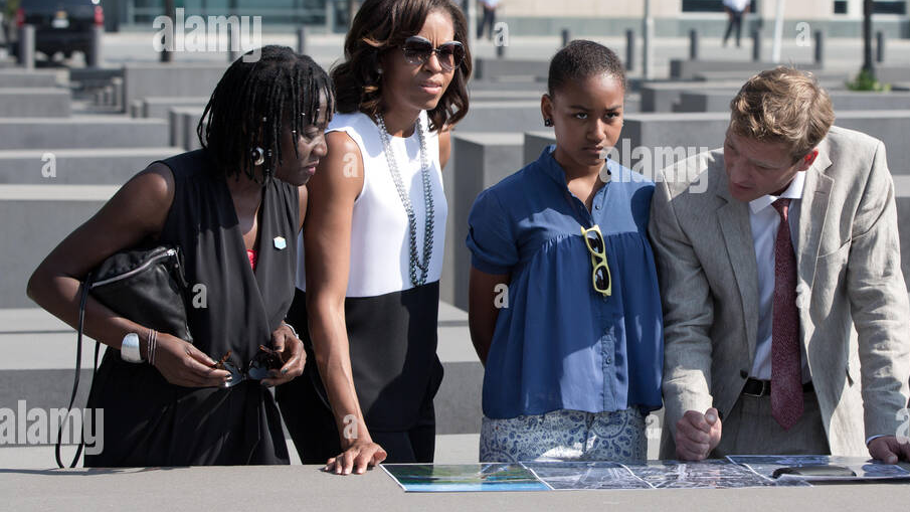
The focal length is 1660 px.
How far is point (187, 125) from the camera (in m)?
13.273
